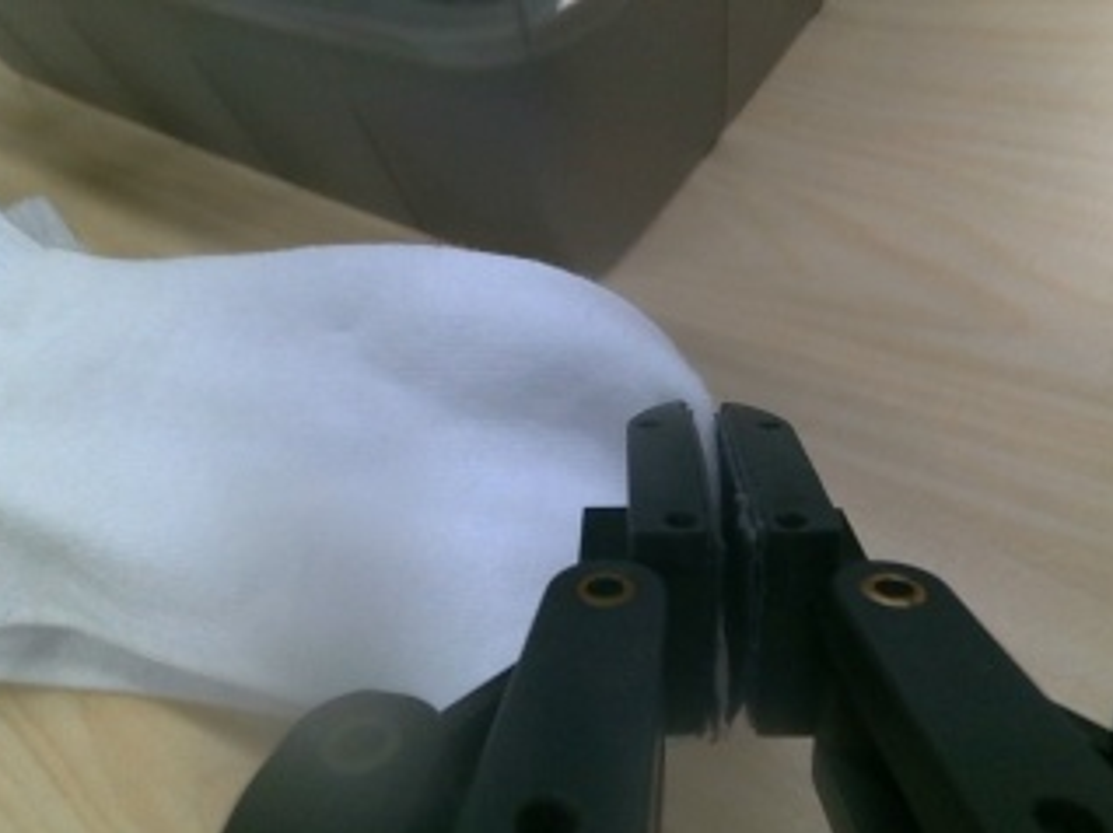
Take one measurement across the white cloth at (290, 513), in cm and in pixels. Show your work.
Physical span ≈ 8.4 cm
Endpoints: (281, 708), (303, 254)
Span in the image = √((303 − 281)² + (708 − 254)²) = 455 px
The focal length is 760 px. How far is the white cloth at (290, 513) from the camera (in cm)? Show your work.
Depth = focal length × physical span ÷ span in the image = 760 × 8.4 ÷ 455 = 14.0 cm
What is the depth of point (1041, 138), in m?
0.21
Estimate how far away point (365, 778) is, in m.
0.05
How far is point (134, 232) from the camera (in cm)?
23.6
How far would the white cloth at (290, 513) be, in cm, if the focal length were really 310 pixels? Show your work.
Depth = focal length × physical span ÷ span in the image = 310 × 8.4 ÷ 455 = 5.7 cm
